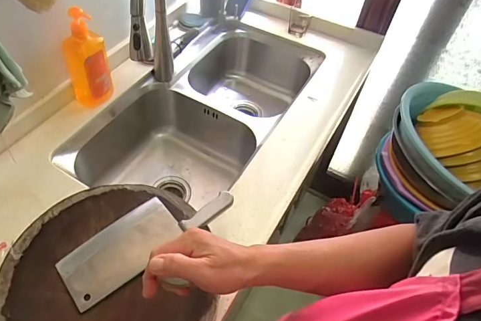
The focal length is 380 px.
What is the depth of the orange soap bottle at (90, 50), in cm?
91.3
